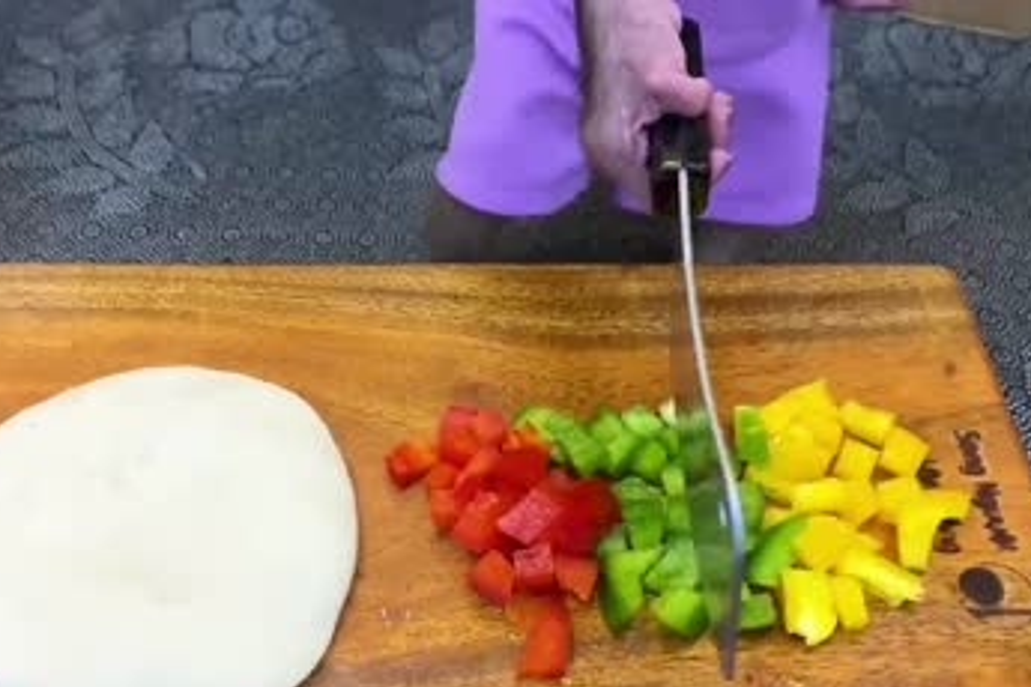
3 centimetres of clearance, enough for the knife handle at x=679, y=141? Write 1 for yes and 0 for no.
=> 1
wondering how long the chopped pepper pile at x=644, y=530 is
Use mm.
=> 189 millimetres
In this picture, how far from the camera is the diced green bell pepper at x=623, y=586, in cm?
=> 80 centimetres
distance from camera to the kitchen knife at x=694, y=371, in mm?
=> 809 millimetres
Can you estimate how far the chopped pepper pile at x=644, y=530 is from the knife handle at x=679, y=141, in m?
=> 0.13 metres
